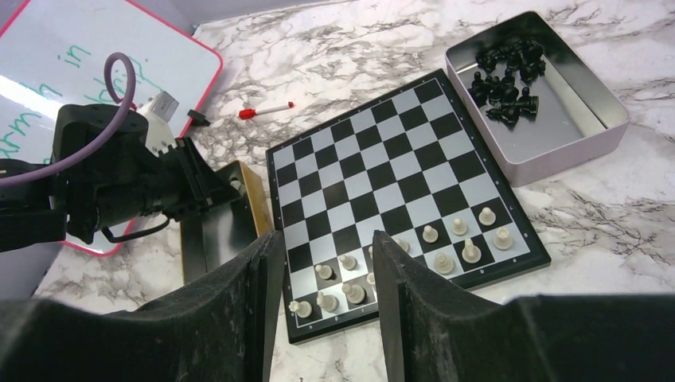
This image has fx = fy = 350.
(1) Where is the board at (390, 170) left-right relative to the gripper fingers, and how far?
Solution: right 2.7in
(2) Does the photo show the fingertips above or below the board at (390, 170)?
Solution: below
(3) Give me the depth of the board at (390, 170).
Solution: 16.7in
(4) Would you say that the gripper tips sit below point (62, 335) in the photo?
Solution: no
